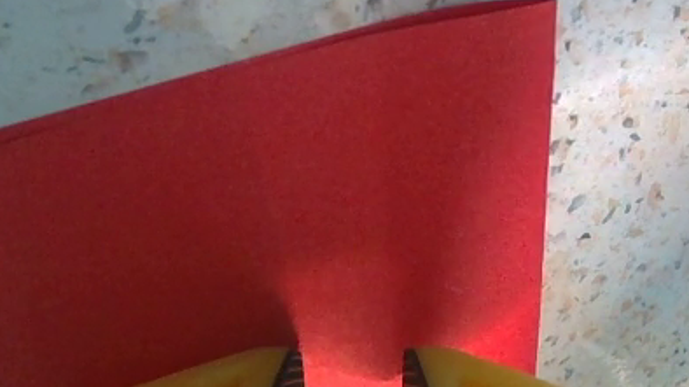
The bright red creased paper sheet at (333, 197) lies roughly one inch from the fingertips.
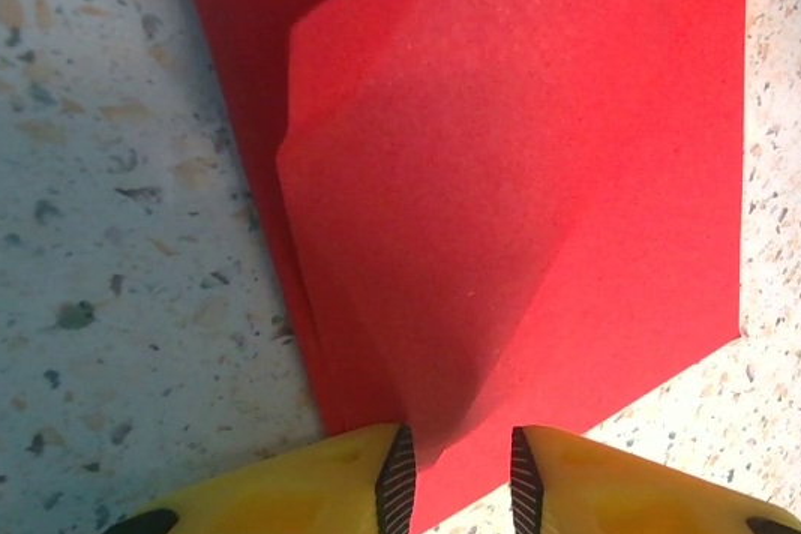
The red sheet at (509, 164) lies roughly two inches from the fingertips.
